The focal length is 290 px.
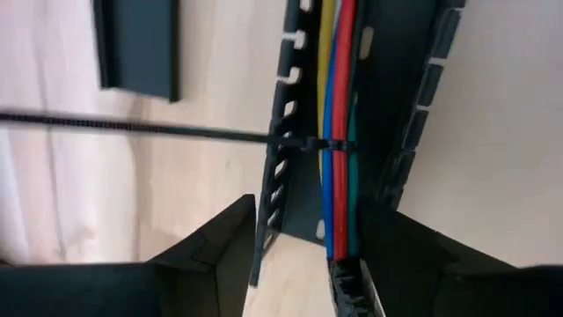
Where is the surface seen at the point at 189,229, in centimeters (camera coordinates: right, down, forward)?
(-6.7, 4.8, 20.0)

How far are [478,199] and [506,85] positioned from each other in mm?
54

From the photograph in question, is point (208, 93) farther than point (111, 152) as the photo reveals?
No

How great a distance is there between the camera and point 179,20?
154 mm

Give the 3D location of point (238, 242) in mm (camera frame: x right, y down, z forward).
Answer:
(-12, 22, 76)

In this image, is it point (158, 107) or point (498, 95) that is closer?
point (498, 95)

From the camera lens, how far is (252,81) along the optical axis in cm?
15.2

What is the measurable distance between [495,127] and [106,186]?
24.5cm

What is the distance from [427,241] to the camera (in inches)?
2.71

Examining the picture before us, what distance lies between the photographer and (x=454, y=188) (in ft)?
0.456

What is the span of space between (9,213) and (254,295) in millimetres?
246

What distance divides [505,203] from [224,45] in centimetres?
16.0

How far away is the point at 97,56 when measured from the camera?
17.2 centimetres

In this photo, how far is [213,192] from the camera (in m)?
0.184

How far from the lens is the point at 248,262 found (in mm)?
90

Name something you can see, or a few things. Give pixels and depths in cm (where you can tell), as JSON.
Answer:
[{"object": "thin black ziptie", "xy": [320, 143], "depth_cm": 9.6}, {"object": "cables", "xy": [339, 88]}]

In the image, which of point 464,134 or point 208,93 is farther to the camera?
point 208,93

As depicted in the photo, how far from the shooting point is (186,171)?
18.5cm
